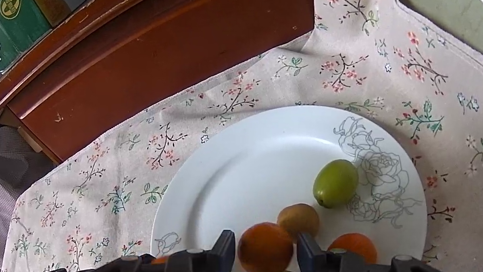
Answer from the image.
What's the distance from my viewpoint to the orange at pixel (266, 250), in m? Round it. 0.13 metres
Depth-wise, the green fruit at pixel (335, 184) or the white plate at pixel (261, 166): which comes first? the green fruit
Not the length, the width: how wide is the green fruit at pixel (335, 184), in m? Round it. 0.03 metres
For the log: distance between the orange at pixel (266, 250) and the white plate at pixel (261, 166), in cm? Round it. 12 centimetres
